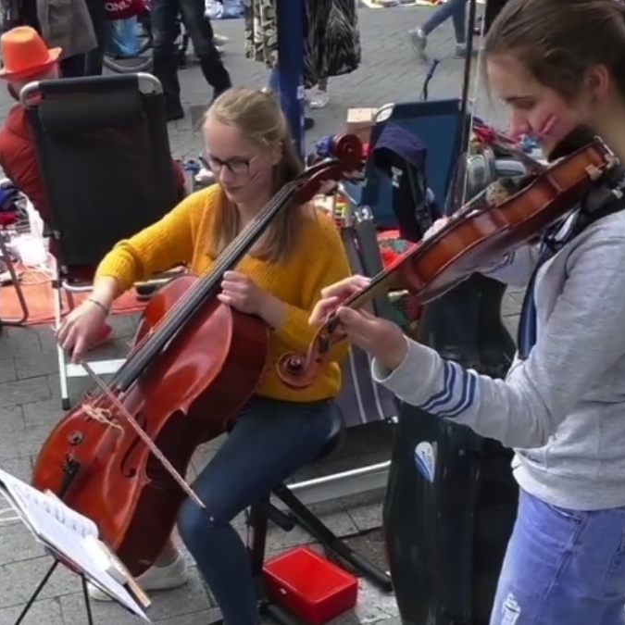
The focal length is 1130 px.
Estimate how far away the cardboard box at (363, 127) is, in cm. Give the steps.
Edges: (364, 107), (364, 143)
Actual span ≈ 15.6 cm
Span in pixels = 143 − 107 = 36 px
Distance = focal length × actual span / span in pixels = 1130 × 15.6 / 36 = 489.7 cm
